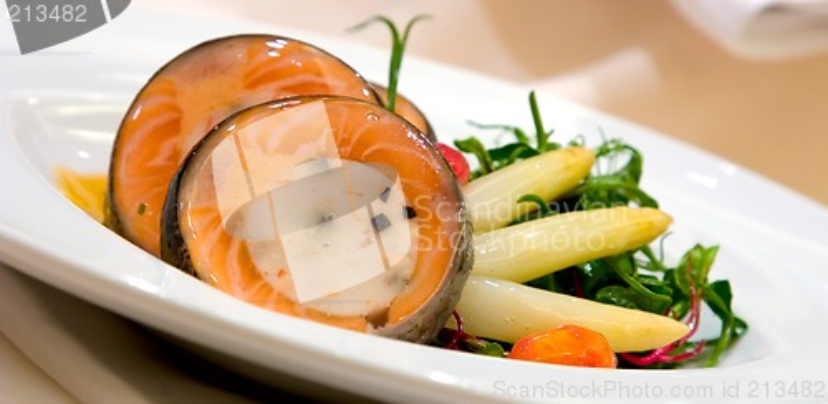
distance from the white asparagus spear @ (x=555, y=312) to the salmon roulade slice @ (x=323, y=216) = 3.0 in
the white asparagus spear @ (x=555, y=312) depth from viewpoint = 16.2 in
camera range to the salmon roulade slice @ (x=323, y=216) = 14.4 in
